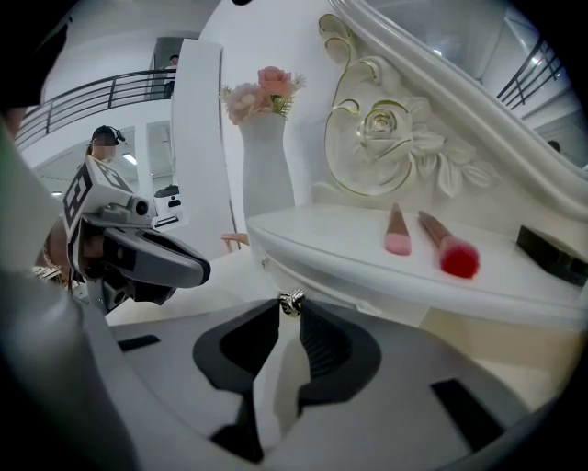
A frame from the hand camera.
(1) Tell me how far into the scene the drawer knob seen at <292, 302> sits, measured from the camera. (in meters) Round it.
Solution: 0.10 m
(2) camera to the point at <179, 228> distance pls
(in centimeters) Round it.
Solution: 60 cm
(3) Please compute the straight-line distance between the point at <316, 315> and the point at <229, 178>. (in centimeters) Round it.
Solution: 80 cm
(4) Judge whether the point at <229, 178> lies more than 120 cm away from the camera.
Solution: No
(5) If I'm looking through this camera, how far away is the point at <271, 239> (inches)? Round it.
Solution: 4 in
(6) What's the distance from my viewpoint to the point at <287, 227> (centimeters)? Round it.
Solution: 12 cm
